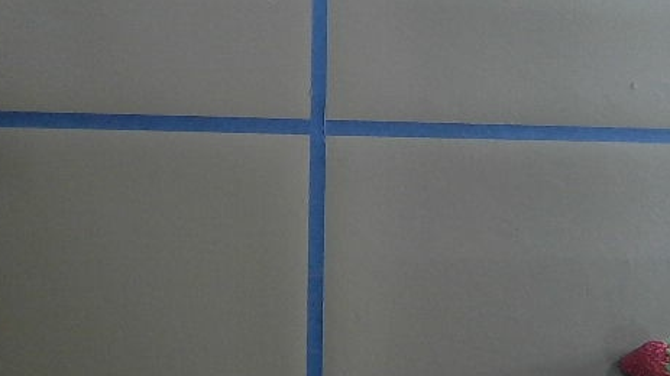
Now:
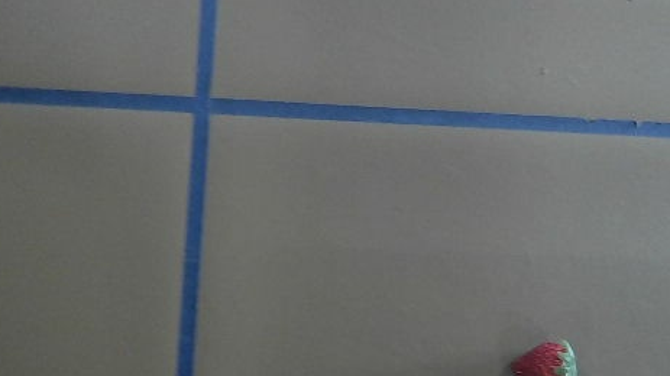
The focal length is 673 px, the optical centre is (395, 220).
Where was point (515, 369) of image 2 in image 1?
[624, 367]
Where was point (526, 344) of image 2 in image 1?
[629, 343]
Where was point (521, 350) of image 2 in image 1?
[627, 349]
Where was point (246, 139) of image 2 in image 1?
[360, 158]
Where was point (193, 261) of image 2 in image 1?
[315, 276]
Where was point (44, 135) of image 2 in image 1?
[167, 160]
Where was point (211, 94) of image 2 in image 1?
[326, 116]
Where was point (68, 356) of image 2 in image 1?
[199, 373]
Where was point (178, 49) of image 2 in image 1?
[293, 75]
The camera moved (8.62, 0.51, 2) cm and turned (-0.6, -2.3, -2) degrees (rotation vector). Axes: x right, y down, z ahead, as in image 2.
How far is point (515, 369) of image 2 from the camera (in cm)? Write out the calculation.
Same point in image 1: (624, 367)
Lens distortion: small
Without the rotation = (624, 367) rotated by (0.6, 2.3, 2) degrees = (649, 370)
Parallax in x = 649 - 515 = 134 px
Pixels from centre = 649 - 395 = 254 px
Depth = (focal length × move right - pixels from centre × move ahead) / parallax = (673 × 8.62 - 254 × 2) / 134 = (5801.26 - 508) / 134 = 5293.26 / 134 = 39.5 cm
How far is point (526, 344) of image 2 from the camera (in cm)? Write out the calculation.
Same point in image 1: (629, 343)
Lens distortion: small
Without the rotation = (629, 343) rotated by (0.6, 2.3, 2) degrees = (655, 346)
Parallax in x = 655 - 526 = 129 px
Pixels from centre = 655 - 395 = 260 px
Depth = (focal length × move right - pixels from centre × move ahead) / parallax = (673 × 8.62 - 260 × 2) / 129 = (5801.26 - 520) / 129 = 5281.26 / 129 = 40.9 cm
